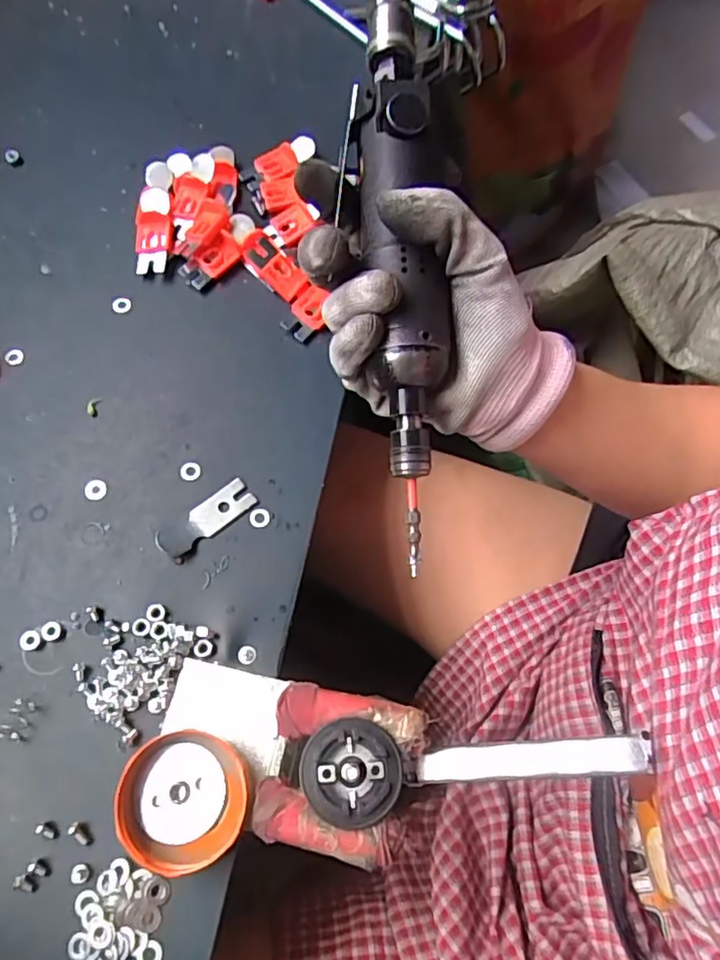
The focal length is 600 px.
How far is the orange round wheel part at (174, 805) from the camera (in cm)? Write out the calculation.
Endpoints: (183, 730), (182, 876)
Actual span ≈ 7.3 cm
Apparent span = √((183 − 182)² + (876 − 730)²) = 146 px
Distance from the camera = focal length × actual span ÷ apparent span = 600 × 7.3 ÷ 146 = 30.0 cm
